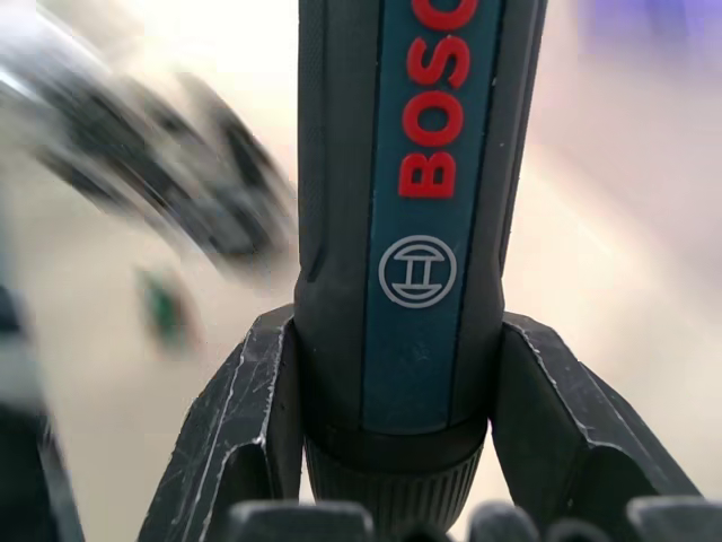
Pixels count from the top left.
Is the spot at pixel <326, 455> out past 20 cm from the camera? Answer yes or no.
No.
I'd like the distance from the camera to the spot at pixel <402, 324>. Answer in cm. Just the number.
6.9
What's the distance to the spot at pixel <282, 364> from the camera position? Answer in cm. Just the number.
7.0
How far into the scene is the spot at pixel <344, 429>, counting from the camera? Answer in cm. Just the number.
7.7
